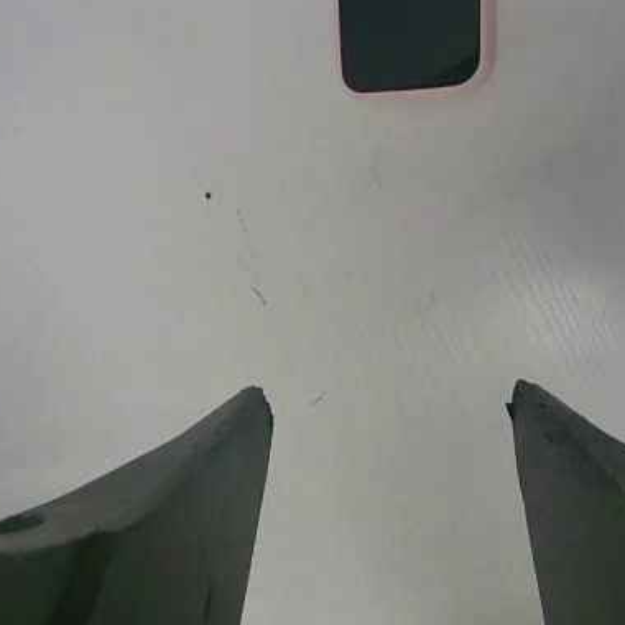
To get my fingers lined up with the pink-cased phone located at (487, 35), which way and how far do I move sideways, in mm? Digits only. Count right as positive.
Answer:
41
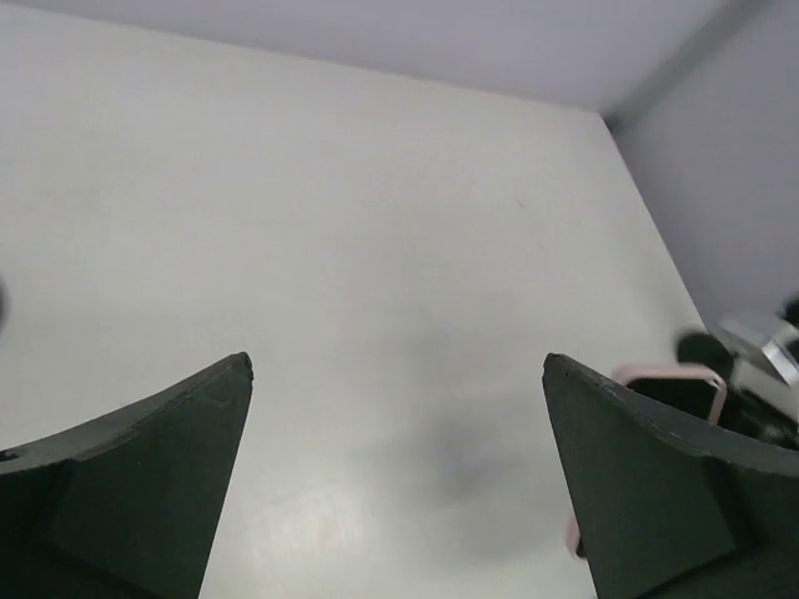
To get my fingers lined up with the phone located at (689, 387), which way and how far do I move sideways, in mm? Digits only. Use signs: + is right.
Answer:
174
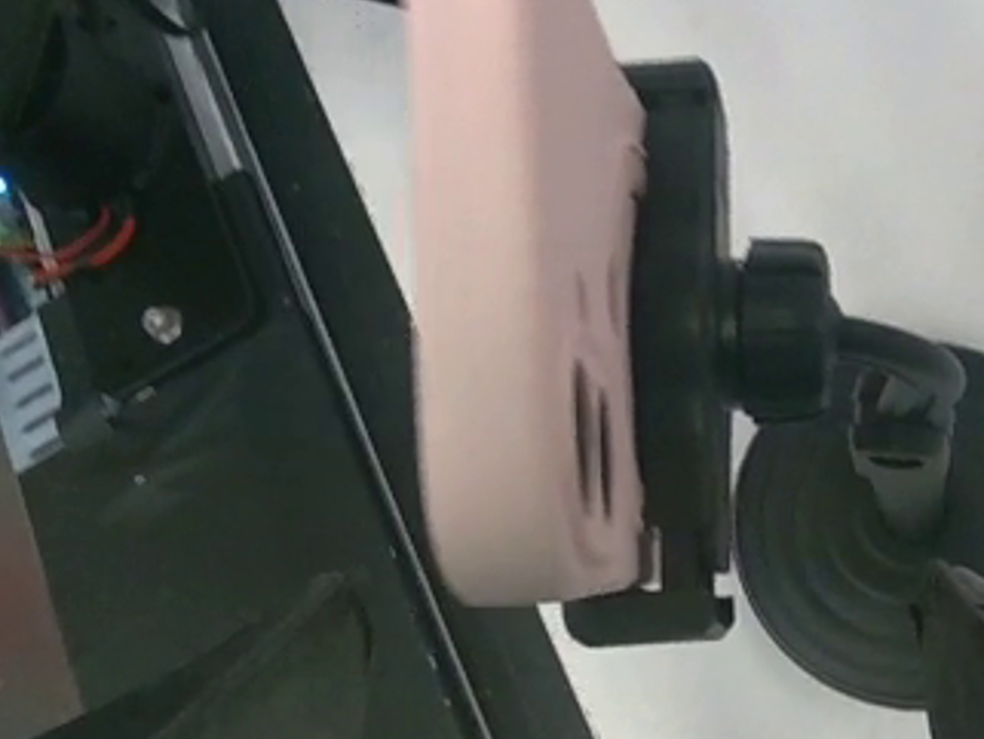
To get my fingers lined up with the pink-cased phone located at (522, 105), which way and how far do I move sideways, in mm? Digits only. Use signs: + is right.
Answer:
-10
